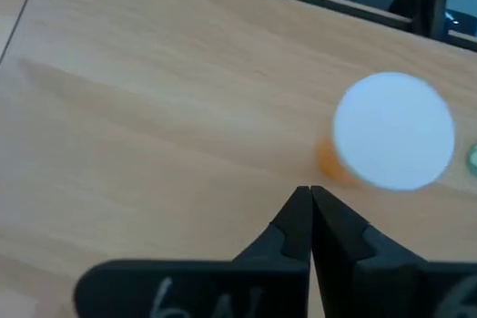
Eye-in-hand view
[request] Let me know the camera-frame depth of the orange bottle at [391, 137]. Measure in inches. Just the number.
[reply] 4.0
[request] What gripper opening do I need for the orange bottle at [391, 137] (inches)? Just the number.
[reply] 1.7
